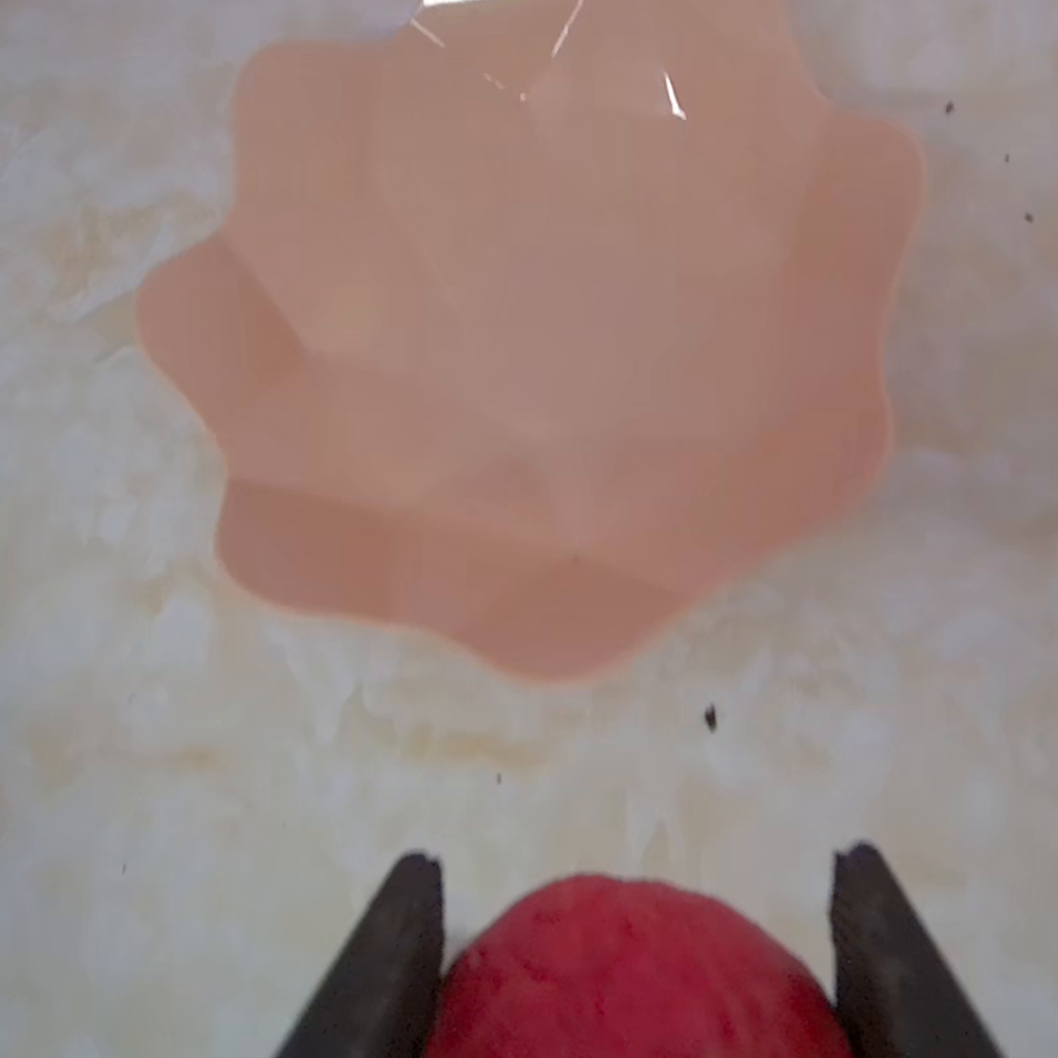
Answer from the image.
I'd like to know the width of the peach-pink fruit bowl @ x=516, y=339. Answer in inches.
9.1 inches

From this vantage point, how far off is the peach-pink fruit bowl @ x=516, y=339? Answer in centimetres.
33.3 centimetres

